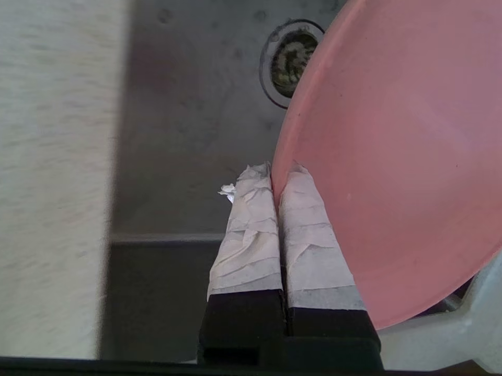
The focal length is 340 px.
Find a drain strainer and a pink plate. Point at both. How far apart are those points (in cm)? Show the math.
Drain strainer: at (294, 39), depth ≈ 46.2 cm
Pink plate: at (426, 131), depth ≈ 17.7 cm
Difference across the image ≈ 17.8 cm
Depth difference = 46.2 - 17.7 = 28.5 cm
Straight-line distance = sqrt(difference across the image^2 + depth difference^2) = sqrt(17.8^2 + 28.5^2) = 33.6 cm
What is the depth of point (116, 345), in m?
0.320
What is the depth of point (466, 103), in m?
0.177
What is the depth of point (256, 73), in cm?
45.7
